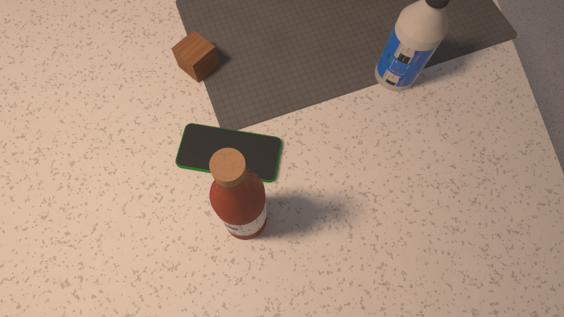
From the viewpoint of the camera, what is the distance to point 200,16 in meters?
0.637

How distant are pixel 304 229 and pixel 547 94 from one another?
5.399ft

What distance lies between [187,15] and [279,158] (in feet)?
1.056

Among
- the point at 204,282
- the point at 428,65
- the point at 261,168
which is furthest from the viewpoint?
the point at 428,65

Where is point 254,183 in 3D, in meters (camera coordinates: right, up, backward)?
(-0.028, -0.025, -0.356)

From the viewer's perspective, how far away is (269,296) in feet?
1.555

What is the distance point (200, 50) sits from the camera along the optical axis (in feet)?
1.815

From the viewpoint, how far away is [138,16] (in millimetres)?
634

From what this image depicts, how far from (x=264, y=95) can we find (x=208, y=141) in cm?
12.1

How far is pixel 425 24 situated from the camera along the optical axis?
18.29 inches

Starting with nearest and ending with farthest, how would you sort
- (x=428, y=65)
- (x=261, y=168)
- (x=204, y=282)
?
1. (x=204, y=282)
2. (x=261, y=168)
3. (x=428, y=65)

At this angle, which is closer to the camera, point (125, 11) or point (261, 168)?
point (261, 168)

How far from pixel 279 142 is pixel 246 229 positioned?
168mm

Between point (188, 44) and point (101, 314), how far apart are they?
0.405 m

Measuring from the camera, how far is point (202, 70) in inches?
22.54

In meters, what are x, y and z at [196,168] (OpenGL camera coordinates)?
(-0.127, -0.015, -0.527)

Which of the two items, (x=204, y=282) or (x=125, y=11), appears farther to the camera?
(x=125, y=11)

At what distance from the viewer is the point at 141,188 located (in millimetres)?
522

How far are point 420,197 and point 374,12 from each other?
350mm

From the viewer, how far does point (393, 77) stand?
1.847 feet

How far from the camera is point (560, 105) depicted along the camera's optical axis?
5.202 ft

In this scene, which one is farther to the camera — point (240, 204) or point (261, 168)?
point (261, 168)

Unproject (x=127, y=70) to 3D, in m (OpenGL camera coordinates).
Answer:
(-0.259, 0.147, -0.593)
